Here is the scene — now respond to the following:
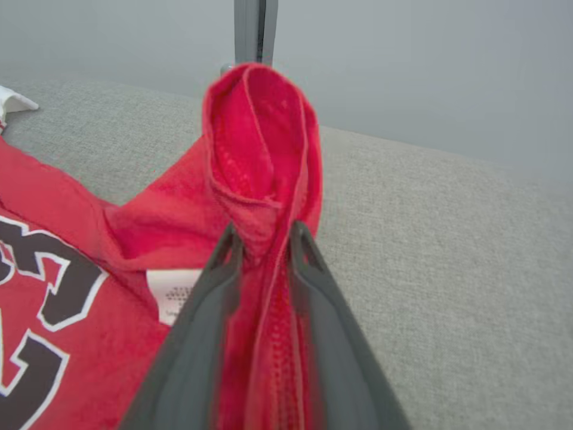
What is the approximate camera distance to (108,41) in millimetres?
473

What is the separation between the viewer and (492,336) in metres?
0.162

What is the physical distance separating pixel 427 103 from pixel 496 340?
0.415 m

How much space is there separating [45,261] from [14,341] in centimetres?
3.8

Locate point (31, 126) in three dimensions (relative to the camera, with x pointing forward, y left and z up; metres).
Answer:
(0.204, 0.194, 0.067)

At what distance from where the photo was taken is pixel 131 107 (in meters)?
0.237

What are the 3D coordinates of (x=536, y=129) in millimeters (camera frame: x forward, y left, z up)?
(474, -400, 137)

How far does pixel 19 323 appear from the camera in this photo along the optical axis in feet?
0.403

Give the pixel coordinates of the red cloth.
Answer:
(258, 137)

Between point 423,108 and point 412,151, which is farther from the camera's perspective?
point 423,108

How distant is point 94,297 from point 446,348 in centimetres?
17.7

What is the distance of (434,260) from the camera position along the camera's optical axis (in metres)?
0.185

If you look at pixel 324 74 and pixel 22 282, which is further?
pixel 324 74

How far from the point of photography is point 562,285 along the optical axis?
18.9 cm

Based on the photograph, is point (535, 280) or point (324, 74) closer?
point (535, 280)

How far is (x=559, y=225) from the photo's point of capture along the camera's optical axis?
22.1 centimetres

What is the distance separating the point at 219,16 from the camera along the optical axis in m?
0.417

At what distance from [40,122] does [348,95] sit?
42.5cm
